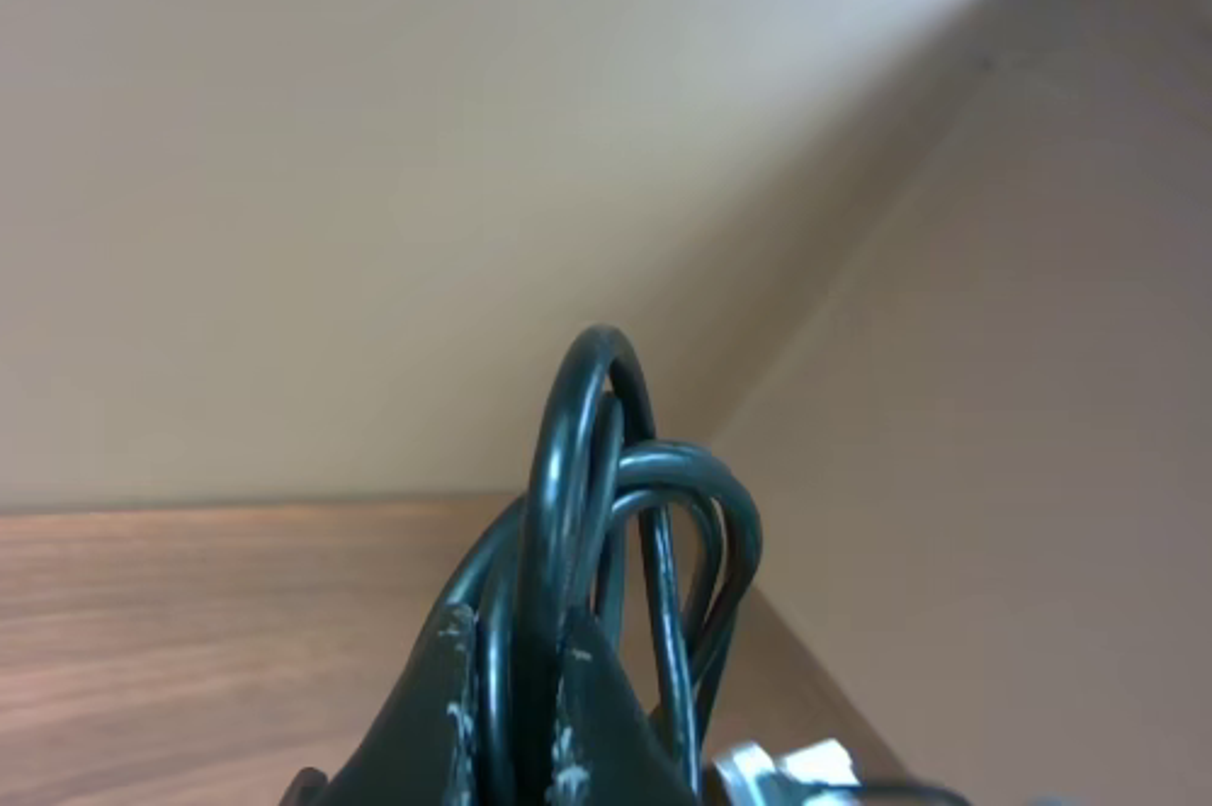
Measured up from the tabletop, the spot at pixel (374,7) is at 443 millimetres.
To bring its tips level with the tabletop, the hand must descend 456 millimetres.
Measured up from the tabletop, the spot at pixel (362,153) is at 349 millimetres.
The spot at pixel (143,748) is 0 millimetres above the tabletop.
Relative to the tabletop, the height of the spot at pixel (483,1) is 473 millimetres.
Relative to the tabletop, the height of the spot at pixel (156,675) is 0 millimetres.
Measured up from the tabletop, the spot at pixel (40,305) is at 192 millimetres.
